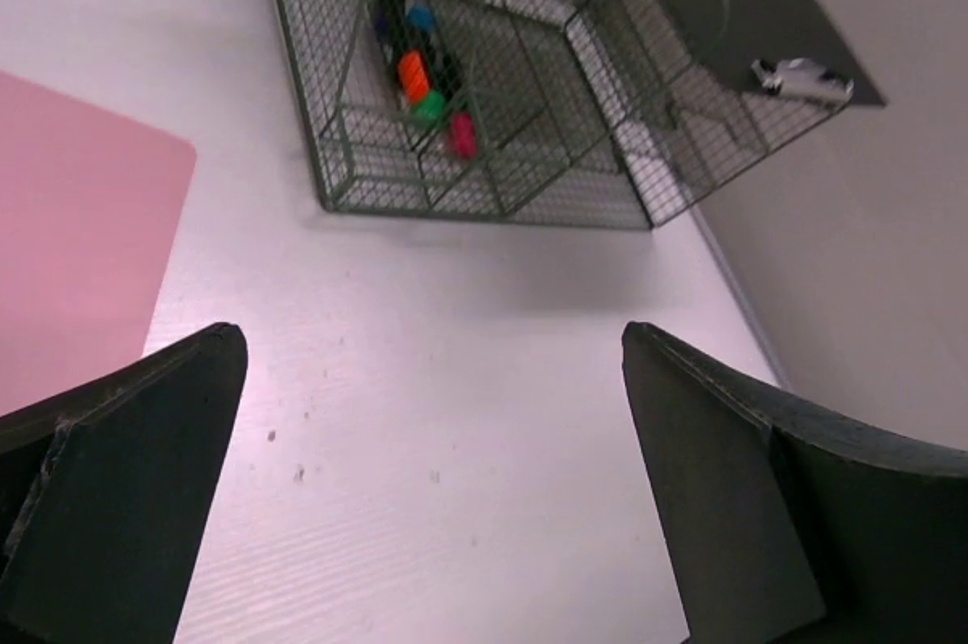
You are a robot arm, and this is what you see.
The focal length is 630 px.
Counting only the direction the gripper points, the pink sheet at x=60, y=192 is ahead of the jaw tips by 175 millimeters.
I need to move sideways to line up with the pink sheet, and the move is 218 millimeters to the left.
